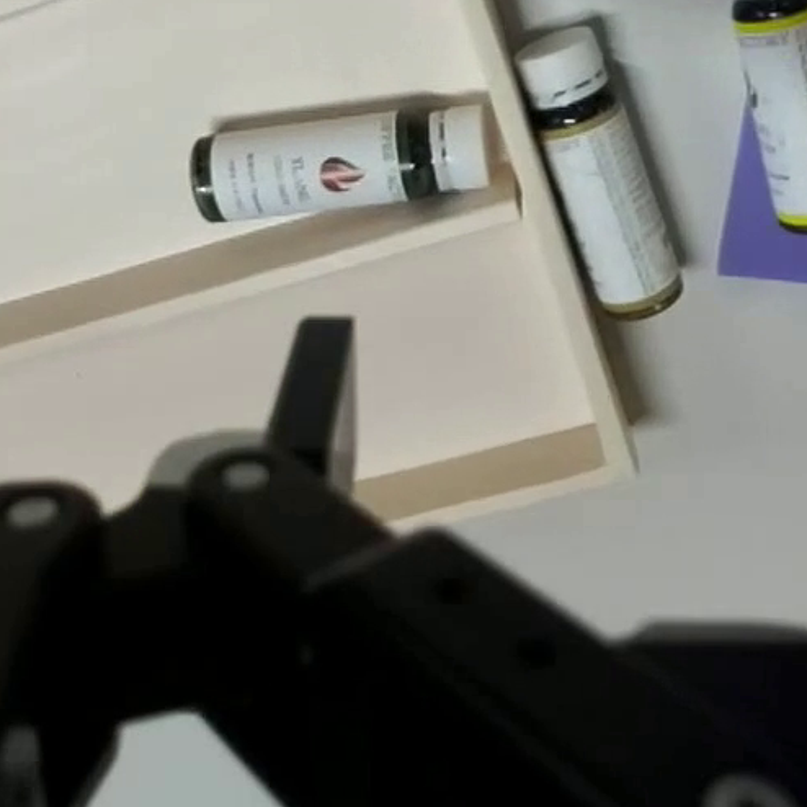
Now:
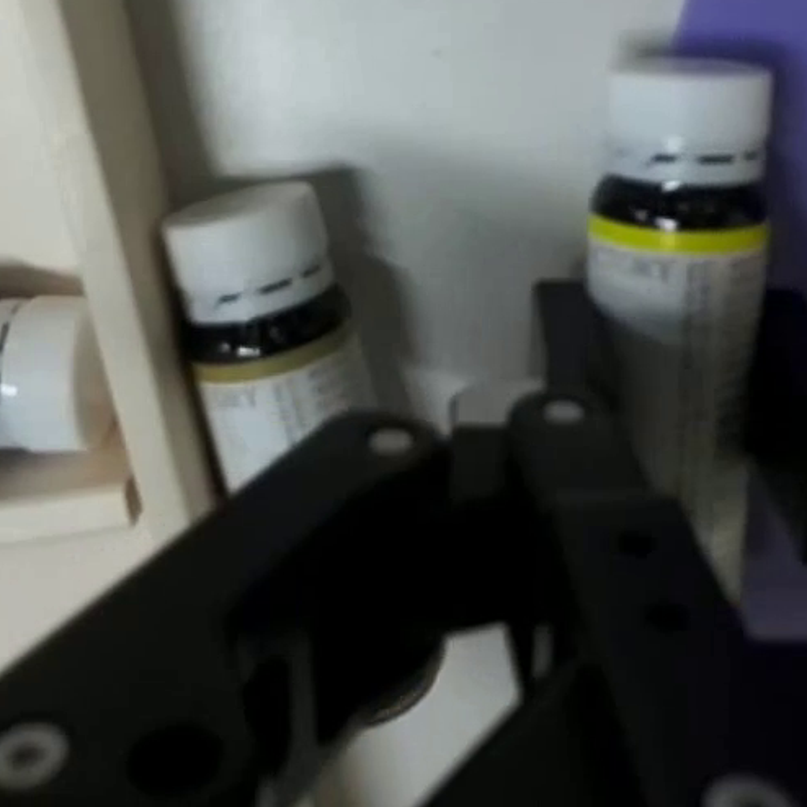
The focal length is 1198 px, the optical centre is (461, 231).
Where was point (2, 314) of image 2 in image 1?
[437, 119]
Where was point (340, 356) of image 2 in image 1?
[619, 117]
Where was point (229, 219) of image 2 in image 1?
[557, 52]
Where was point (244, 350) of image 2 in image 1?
[567, 120]
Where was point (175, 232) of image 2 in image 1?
[525, 63]
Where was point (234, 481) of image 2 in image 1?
[567, 190]
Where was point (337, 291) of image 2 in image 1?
[609, 82]
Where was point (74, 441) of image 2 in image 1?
[484, 181]
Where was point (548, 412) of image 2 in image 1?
on the gripper
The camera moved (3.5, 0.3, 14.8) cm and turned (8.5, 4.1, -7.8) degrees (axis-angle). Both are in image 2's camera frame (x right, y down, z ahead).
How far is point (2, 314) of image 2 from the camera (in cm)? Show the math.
Same point in image 1: (437, 119)
Lens distortion: small
With the camera's turn undone = (437, 119) rotated by (-8.5, -4.1, 7.8) degrees = (355, 288)
Parallax in x = 355 - 2 = 353 px
Pixels from centre = 355 - 461 = -106 px
Depth = (focal length * move right - pixels from centre * move ahead) / parallax = (1198 * 3.5 - (-106) * 14.8) / 353 = (4193 - (-1568.8)) / 353 = 5761.8 / 353 = 16.3 cm
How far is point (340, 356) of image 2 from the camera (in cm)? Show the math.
Same point in image 1: (619, 117)
Lens distortion: small
With the camera's turn undone = (619, 117) rotated by (-8.5, -4.1, 7.8) degrees = (534, 311)
Parallax in x = 534 - 340 = 194 px
Pixels from centre = 534 - 461 = 73 px
Depth = (focal length * move right - pixels from centre * move ahead) / parallax = (1198 * 3.5 - 73 * 14.8) / 194 = (4193 - 1080.4) / 194 = 3112.6 / 194 = 16.0 cm
